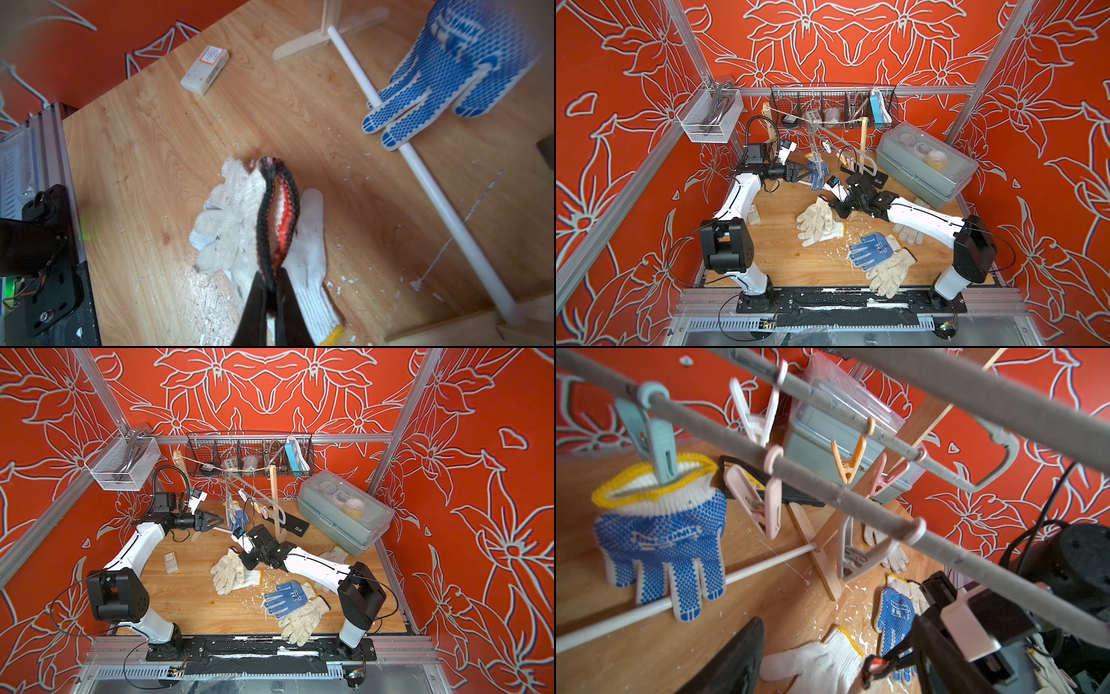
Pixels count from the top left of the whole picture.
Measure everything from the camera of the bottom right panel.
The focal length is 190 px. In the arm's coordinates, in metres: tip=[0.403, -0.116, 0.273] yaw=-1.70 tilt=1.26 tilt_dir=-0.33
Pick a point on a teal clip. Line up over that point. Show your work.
Teal clip: pixel (657, 449)
Spot straight below the gripper: (737, 675)
Offset right in the image ~ -0.121 m
Offset up in the image ~ 0.090 m
Image right, in the arm's axes = (cos(yaw), sin(yaw)) = (cos(-1.70), sin(-1.70)) = (-0.129, -0.992)
Image up, in the arm's axes = (-sin(yaw), cos(yaw)) = (0.992, -0.129)
Move = offset right * image right + offset up * image up = -0.121 * (-0.129, -0.992) + 0.090 * (0.992, -0.129) = (0.105, 0.108) m
Goal = tip + move = (0.403, -0.116) + (0.105, 0.108) = (0.508, -0.008) m
Distance to move = sqrt(0.105**2 + 0.108**2) = 0.151 m
Lined up before moving (within 0.02 m)? 0.151 >= 0.02, so no
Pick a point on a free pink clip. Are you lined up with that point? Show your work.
Free pink clip: pixel (753, 501)
Spot straight below the gripper: (737, 675)
Offset right in the image ~ -0.055 m, ignoring height (the point only appears right of the landing spot because of the viewpoint)
Offset up in the image ~ 0.074 m
Image right, in the arm's axes = (cos(yaw), sin(yaw)) = (cos(-1.70), sin(-1.70)) = (-0.129, -0.992)
Image up, in the arm's axes = (-sin(yaw), cos(yaw)) = (0.992, -0.129)
Move = offset right * image right + offset up * image up = -0.055 * (-0.129, -0.992) + 0.074 * (0.992, -0.129) = (0.081, 0.045) m
Goal = tip + move = (0.403, -0.116) + (0.081, 0.045) = (0.484, -0.071) m
Distance to move = sqrt(0.081**2 + 0.045**2) = 0.093 m
Lined up (within 0.02 m)? 0.093 >= 0.02, so no
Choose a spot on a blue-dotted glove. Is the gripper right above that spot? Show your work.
Blue-dotted glove: pixel (661, 539)
Spot straight below the gripper: (737, 675)
Offset right in the image ~ -0.120 m
Offset up in the image ~ 0.083 m
Image right, in the arm's axes = (cos(yaw), sin(yaw)) = (cos(-1.70), sin(-1.70)) = (-0.129, -0.992)
Image up, in the arm's axes = (-sin(yaw), cos(yaw)) = (0.992, -0.129)
Move = offset right * image right + offset up * image up = -0.120 * (-0.129, -0.992) + 0.083 * (0.992, -0.129) = (0.098, 0.108) m
Goal = tip + move = (0.403, -0.116) + (0.098, 0.108) = (0.501, -0.008) m
Distance to move = sqrt(0.098**2 + 0.108**2) = 0.146 m
Lined up (within 0.02 m)? 0.146 >= 0.02, so no
